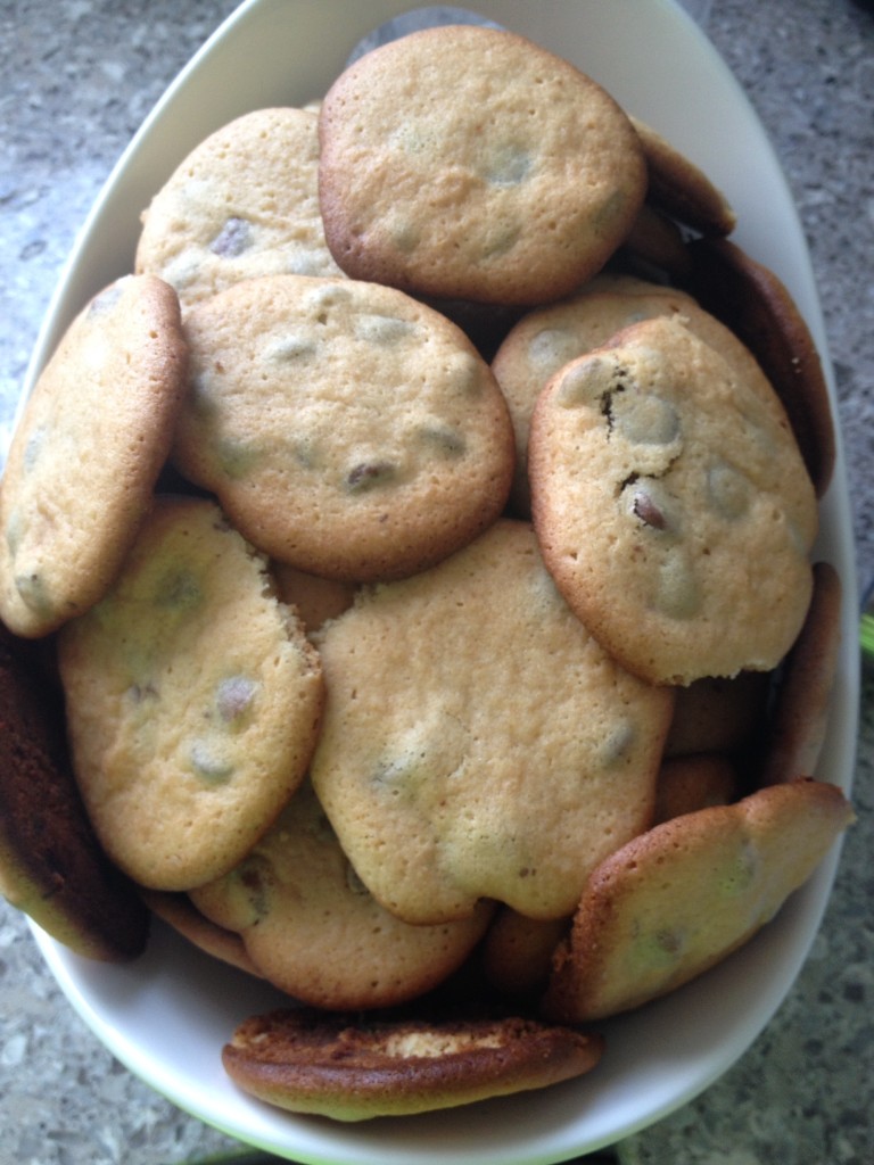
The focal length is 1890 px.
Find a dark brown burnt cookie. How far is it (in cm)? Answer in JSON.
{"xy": [771, 341], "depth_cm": 41.8}
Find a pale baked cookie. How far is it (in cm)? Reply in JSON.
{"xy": [483, 737], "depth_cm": 37.9}
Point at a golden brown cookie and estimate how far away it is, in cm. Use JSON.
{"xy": [188, 700], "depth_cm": 38.6}
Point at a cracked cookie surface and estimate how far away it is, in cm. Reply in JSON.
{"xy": [673, 506], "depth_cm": 38.2}
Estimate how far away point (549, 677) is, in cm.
38.2
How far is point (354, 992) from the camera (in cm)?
38.6
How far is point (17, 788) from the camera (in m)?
0.381
